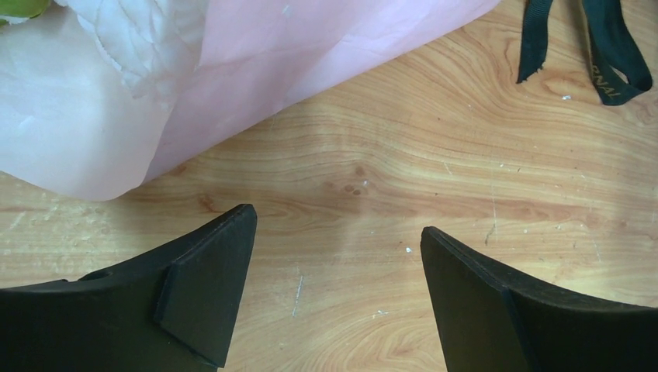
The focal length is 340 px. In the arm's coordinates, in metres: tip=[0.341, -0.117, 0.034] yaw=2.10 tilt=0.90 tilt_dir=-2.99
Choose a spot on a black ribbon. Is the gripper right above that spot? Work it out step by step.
Black ribbon: pixel (615, 52)
Going straight down, the gripper lands at: (314, 222)
Offset right in the image ≈ 0.223 m
Offset up in the image ≈ 0.115 m
Image right, in the arm's axes = (cos(yaw), sin(yaw)) = (cos(2.10), sin(2.10)) = (-0.505, 0.863)
Image up, in the arm's axes = (-sin(yaw), cos(yaw)) = (-0.863, -0.505)
Move = offset right × image right + offset up × image up = 0.223 × (-0.505, 0.863) + 0.115 × (-0.863, -0.505) = (-0.212, 0.134) m
Goal = tip + move = (0.341, -0.117) + (-0.212, 0.134) = (0.129, 0.017) m
Length of the move = √((-0.212)² + 0.134²) = 0.251 m
Lined up (within 0.02 m)? 0.251 ≥ 0.02, so no
